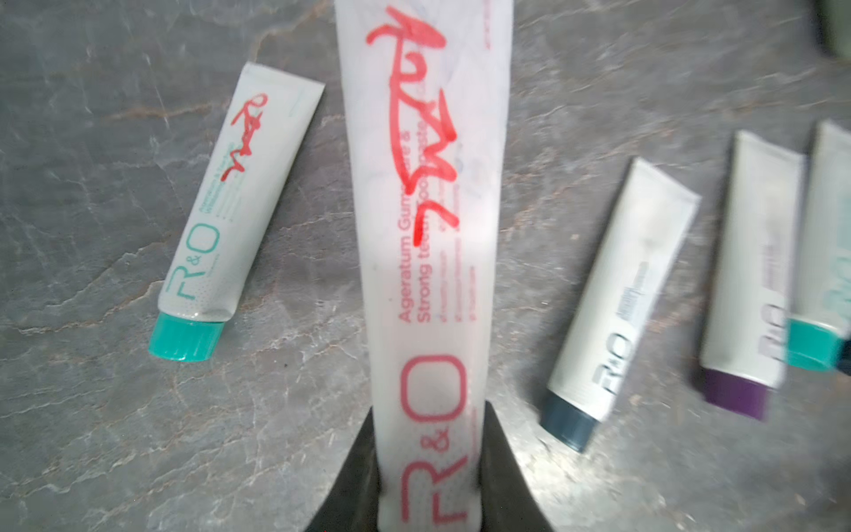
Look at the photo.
Measured end to end, the white toothpaste tube at [276, 98] is approximately sixteen centimetres.
The white toothpaste tube at [276, 98] sits seventeen centimetres from the camera.
